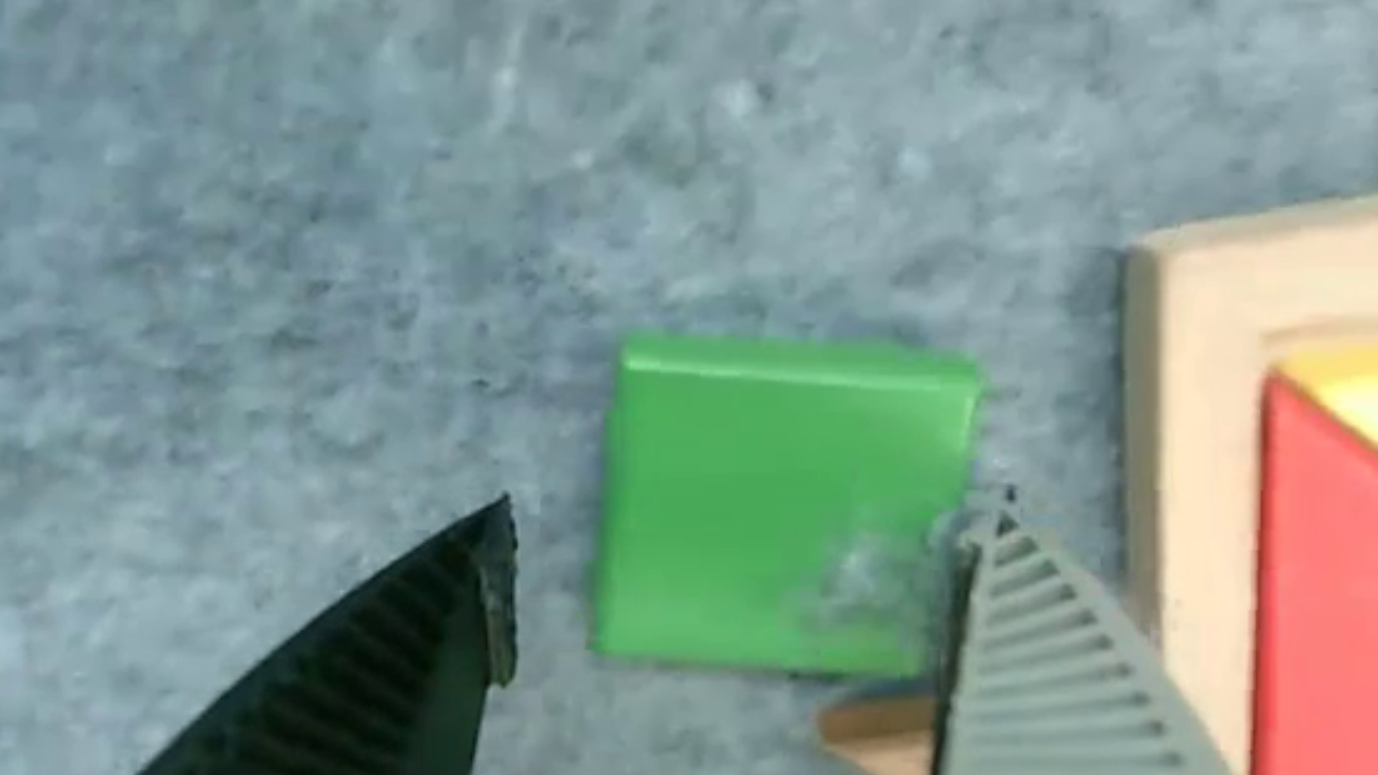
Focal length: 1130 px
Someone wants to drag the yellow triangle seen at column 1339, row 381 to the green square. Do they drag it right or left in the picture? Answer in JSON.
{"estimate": "left"}
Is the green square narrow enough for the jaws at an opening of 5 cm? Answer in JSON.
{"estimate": true}
